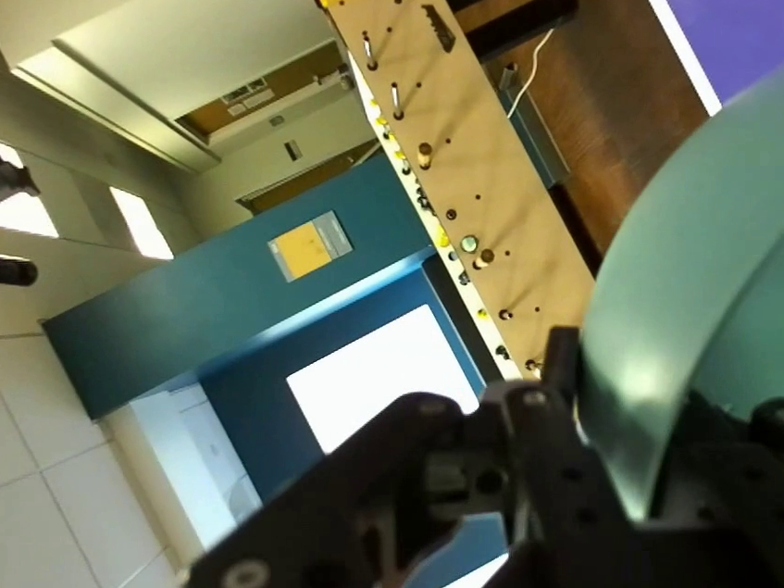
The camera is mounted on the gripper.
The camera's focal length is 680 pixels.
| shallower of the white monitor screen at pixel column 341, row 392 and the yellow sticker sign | yellow sticker sign |
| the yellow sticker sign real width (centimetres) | 25 |
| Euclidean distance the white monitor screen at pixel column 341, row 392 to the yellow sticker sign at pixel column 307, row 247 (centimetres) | 104 |
